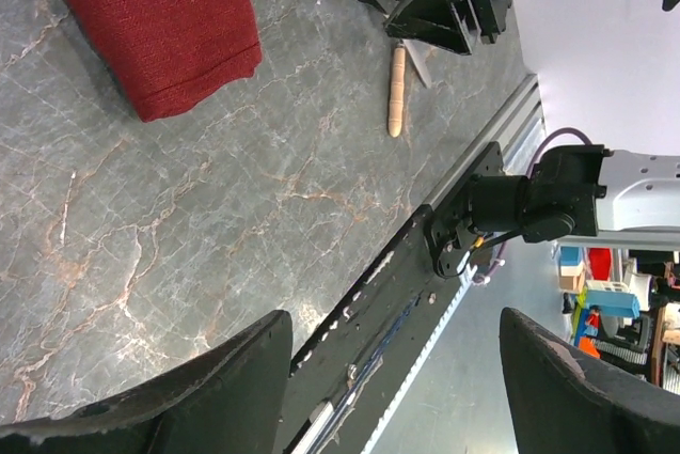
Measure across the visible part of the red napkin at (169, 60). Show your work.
Actual size: about 7.4 cm
Opposite edges: (106, 60), (261, 60)
Size in the image = 261 - 106 = 155 px
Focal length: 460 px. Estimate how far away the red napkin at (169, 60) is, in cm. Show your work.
Depth = focal length * actual size / size in the image = 460 * 7.4 / 155 = 22.0 cm
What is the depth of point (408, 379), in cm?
44.7
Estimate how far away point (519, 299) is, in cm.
70.3
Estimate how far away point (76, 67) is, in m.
0.20
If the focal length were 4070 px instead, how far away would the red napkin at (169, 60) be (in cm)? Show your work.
Depth = focal length * actual size / size in the image = 4070 * 7.4 / 155 = 194.3 cm
